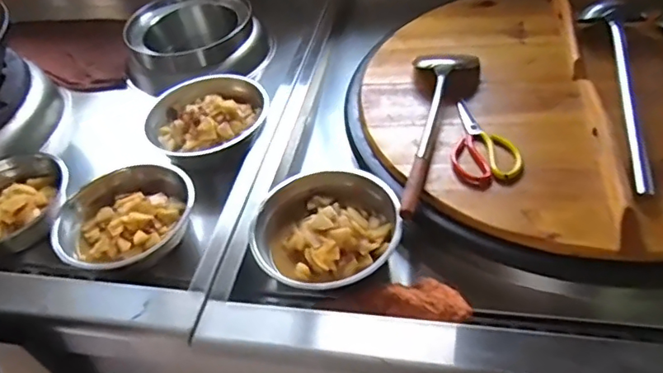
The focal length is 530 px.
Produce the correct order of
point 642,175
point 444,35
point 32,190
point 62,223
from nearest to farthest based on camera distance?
point 642,175, point 62,223, point 32,190, point 444,35

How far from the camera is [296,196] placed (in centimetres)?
87.7

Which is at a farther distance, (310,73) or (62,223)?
(310,73)

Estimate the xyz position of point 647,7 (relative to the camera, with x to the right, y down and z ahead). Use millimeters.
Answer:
(618, -351, 1036)

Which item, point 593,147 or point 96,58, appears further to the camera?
point 96,58

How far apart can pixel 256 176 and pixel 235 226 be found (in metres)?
0.12

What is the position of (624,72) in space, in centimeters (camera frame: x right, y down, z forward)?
(49.8, -19.4, 90.0)

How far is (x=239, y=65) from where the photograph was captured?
49.48 inches

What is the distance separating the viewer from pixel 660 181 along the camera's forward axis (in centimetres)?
76.8

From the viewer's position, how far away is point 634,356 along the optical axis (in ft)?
2.17

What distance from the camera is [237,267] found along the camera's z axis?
31.21 inches

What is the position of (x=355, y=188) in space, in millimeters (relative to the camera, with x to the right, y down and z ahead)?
(39, 3, 880)

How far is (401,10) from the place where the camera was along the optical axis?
7.256 feet

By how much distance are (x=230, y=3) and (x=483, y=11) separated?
0.61 m

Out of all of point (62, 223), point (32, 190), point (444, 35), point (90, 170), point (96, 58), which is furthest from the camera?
point (90, 170)

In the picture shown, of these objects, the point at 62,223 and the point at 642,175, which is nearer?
the point at 642,175

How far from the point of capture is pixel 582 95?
92.1cm

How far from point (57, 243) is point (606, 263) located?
0.82m

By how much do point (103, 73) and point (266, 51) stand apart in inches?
16.52

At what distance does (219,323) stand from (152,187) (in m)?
0.34

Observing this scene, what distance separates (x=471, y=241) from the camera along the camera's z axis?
786 mm

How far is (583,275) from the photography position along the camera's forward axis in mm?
731

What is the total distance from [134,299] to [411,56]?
2.349 feet
